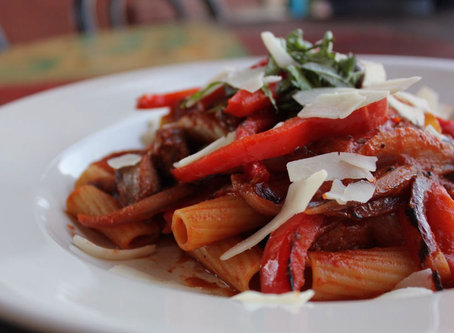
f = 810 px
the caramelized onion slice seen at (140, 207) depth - 33.1 cm
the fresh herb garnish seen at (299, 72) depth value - 33.9 cm
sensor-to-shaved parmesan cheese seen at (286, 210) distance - 28.4 cm
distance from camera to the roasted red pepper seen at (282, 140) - 30.4 cm
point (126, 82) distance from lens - 47.3 cm
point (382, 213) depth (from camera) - 29.8 cm
